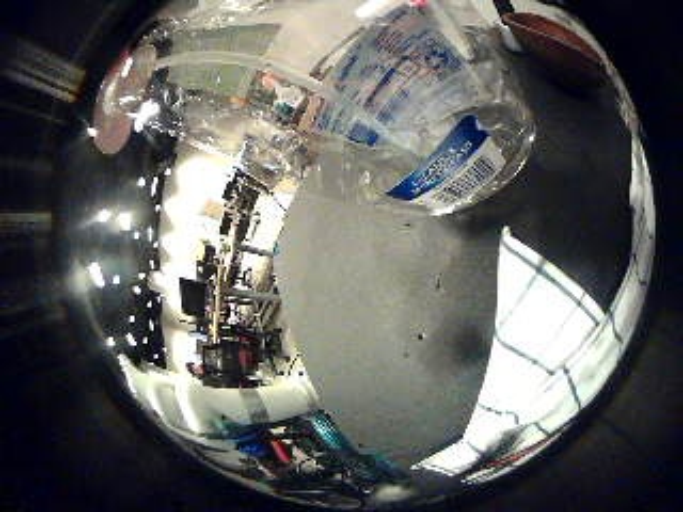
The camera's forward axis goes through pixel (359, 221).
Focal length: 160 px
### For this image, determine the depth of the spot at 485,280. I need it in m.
0.107 m

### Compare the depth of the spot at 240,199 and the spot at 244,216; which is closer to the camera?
the spot at 244,216

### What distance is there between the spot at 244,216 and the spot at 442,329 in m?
4.056 m

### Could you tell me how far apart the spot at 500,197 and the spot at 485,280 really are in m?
0.075 m

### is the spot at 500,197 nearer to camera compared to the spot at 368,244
yes

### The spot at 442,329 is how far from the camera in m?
0.114 m

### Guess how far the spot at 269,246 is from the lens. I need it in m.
2.443 m

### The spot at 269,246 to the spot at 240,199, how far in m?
2.391 m

